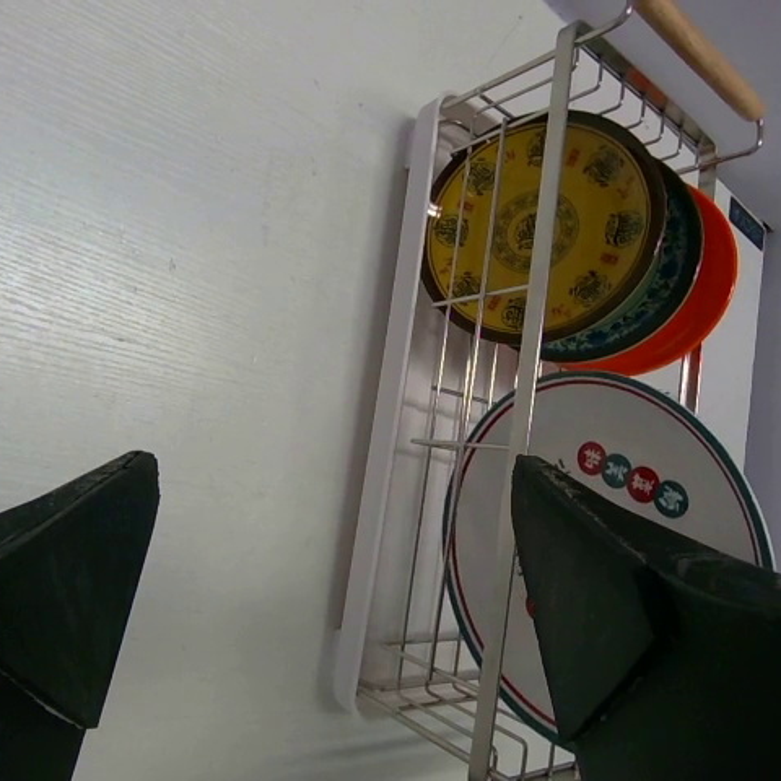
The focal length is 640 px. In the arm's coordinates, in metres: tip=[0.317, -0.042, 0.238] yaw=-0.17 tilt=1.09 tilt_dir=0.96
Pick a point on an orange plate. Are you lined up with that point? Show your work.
Orange plate: pixel (703, 308)
Going straight down, the gripper lands at: (68, 446)
Error right in the picture: about 0.337 m
Error up in the picture: about 0.086 m
Picture right, in the arm's axes = (cos(yaw), sin(yaw)) = (cos(-0.17), sin(-0.17)) = (0.986, -0.169)
Picture up, in the arm's axes = (-sin(yaw), cos(yaw)) = (0.169, 0.986)
Move = error right * picture right + error up * picture up = 0.337 * (0.986, -0.169) + 0.086 * (0.169, 0.986) = (0.347, 0.028) m
New position = tip + move = (0.317, -0.042) + (0.347, 0.028) = (0.664, -0.014) m
Distance to move = sqrt(0.347^2 + 0.028^2) = 0.348 m
Lined up (within 0.02 m)? 0.348 >= 0.02, so no
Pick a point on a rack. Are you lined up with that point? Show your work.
Rack: pixel (404, 663)
Going straight down, the gripper lands at: (68, 446)
Error right in the picture: about 0.221 m
Error up in the picture: about -0.155 m
Picture right, in the arm's axes = (cos(yaw), sin(yaw)) = (cos(-0.17), sin(-0.17)) = (0.986, -0.169)
Picture up, in the arm's axes = (-sin(yaw), cos(yaw)) = (0.169, 0.986)
Move = error right * picture right + error up * picture up = 0.221 * (0.986, -0.169) + (-0.155) * (0.169, 0.986) = (0.192, -0.190) m
New position = tip + move = (0.317, -0.042) + (0.192, -0.190) = (0.509, -0.232) m
Distance to move = sqrt(0.192^2 + (-0.190)^2) = 0.270 m
Lined up (within 0.02 m)? 0.270 >= 0.02, so no
